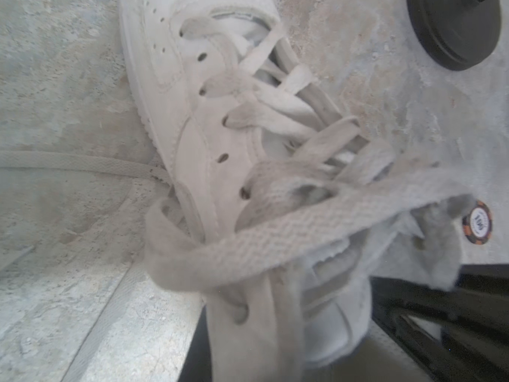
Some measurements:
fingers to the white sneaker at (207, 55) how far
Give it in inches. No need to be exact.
4 inches

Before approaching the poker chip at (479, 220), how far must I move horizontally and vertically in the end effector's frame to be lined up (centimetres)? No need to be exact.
right 24 centimetres; down 6 centimetres

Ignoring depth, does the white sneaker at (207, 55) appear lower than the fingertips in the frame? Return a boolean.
false

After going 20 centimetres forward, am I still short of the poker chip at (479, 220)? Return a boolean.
false

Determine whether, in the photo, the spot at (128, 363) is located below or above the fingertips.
below

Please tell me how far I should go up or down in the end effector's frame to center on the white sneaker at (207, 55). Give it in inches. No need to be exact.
up 3 inches

